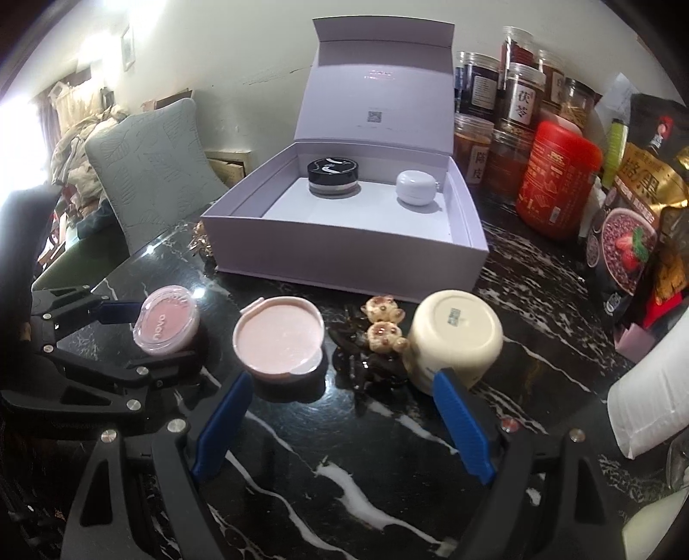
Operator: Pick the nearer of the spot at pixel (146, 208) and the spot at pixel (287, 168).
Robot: the spot at pixel (287, 168)
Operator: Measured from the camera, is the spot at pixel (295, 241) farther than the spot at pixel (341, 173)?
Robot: no
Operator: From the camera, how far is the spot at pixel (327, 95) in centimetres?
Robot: 30.6 centimetres
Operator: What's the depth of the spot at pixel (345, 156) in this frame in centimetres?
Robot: 33.0 centimetres
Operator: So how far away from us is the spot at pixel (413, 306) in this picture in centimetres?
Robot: 19.8 centimetres
